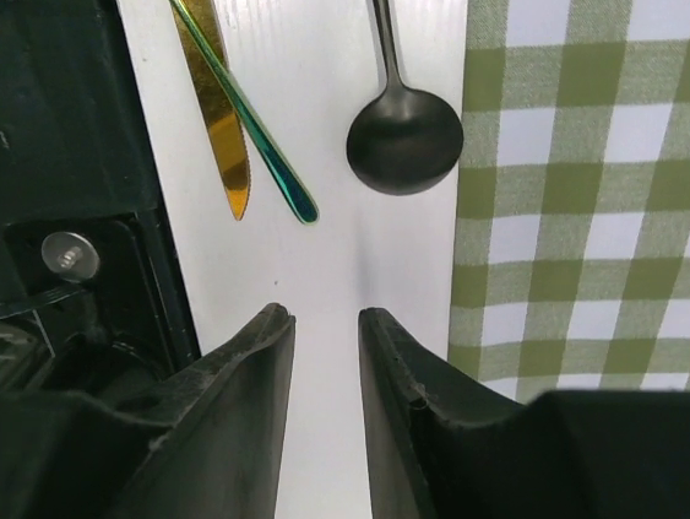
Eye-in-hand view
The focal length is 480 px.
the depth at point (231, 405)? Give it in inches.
I'd say 2.8 inches.
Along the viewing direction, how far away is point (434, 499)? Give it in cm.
Roughly 5.9 centimetres from the viewpoint.
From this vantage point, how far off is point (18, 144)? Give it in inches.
Close to 8.7 inches.
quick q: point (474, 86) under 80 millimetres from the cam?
no
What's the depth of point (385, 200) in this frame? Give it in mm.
229 millimetres.
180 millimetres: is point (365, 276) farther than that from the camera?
yes
